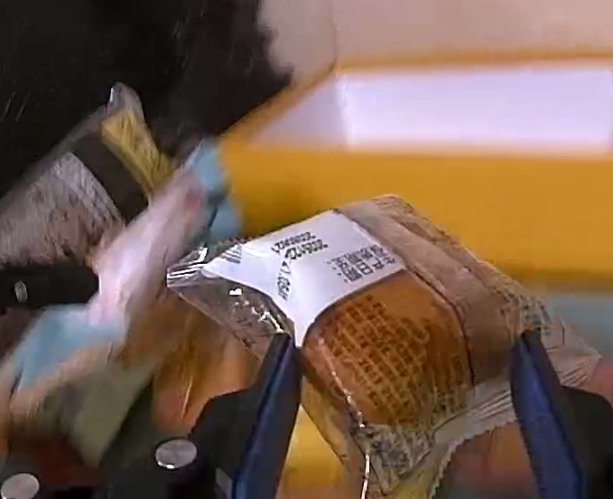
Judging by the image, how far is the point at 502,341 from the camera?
0.388ft

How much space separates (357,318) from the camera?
119 mm

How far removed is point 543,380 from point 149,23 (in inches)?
28.38

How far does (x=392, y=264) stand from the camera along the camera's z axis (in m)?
0.13

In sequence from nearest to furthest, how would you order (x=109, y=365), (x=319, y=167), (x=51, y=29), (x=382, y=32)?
1. (x=109, y=365)
2. (x=319, y=167)
3. (x=51, y=29)
4. (x=382, y=32)

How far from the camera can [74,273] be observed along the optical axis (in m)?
0.21

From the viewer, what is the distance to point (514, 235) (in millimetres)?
367

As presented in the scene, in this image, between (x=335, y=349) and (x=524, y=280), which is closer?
(x=335, y=349)

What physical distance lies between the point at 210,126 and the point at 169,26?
0.15m

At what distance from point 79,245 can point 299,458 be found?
136 mm

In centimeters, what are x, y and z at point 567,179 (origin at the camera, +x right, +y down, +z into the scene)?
(16.4, -4.3, 32.2)

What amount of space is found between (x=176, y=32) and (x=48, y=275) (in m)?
0.58

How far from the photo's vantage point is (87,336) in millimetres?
485

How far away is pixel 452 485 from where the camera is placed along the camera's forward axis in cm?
27.8

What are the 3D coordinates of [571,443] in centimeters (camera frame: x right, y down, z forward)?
(3.9, 3.1, 7.5)

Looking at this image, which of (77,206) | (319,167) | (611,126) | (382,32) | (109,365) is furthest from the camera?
(382,32)

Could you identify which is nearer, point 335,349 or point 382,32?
point 335,349

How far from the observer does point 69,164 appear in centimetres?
21.8

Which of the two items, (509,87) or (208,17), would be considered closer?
(509,87)

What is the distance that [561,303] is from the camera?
1.212 feet

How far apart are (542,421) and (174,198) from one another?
493mm

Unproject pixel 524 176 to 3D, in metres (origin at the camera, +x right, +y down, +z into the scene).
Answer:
(0.139, -0.046, 0.336)

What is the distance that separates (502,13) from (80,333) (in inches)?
21.36
